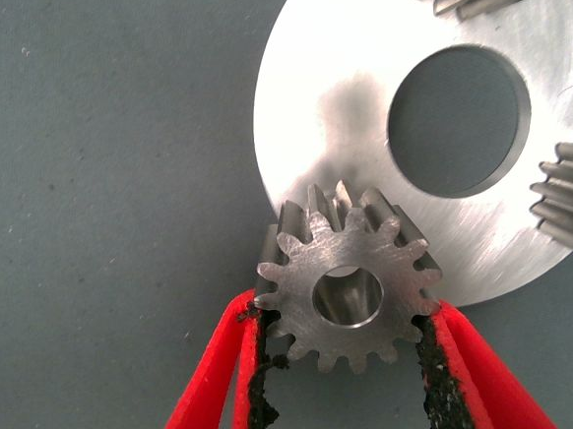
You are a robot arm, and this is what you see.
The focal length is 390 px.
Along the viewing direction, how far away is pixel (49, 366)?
Approx. 0.158 metres
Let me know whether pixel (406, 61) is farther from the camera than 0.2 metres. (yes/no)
No
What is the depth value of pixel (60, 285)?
Approx. 0.149 metres
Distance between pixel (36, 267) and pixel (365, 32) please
Approx. 0.144 metres
